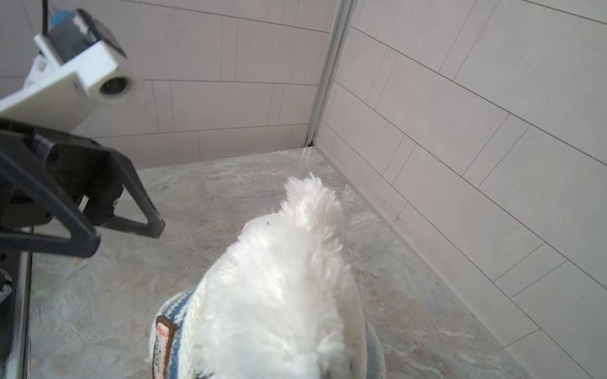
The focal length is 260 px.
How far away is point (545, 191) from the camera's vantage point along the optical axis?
1.496ft

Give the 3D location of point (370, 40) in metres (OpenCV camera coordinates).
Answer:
(0.168, -0.351, 0.700)

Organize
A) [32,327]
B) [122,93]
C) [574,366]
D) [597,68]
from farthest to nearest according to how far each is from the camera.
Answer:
[574,366] → [597,68] → [32,327] → [122,93]

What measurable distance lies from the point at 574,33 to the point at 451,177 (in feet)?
0.853

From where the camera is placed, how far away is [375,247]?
62.0 cm

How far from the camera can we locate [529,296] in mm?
485

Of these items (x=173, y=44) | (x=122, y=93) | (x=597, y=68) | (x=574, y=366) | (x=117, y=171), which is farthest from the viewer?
(x=173, y=44)

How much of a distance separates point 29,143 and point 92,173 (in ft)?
0.192

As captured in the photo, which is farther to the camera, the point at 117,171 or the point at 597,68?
the point at 597,68

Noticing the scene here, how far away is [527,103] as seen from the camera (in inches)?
18.34

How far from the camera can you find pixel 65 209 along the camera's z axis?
14.8cm

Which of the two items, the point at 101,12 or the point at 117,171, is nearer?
the point at 117,171

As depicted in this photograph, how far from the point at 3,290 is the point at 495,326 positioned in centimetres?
86.4

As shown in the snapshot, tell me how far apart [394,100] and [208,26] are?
462 mm

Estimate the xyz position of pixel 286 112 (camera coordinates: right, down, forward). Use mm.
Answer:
(-58, -223, 841)

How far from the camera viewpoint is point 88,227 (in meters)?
0.152

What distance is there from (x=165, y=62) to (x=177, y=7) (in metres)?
0.104

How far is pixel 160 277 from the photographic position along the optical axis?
433 mm

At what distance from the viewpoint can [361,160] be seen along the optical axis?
30.65 inches

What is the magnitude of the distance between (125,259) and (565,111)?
0.760 metres

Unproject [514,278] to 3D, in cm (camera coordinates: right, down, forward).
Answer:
(40.6, 16.3, 50.2)

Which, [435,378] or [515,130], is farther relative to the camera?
[515,130]

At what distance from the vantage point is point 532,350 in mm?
486
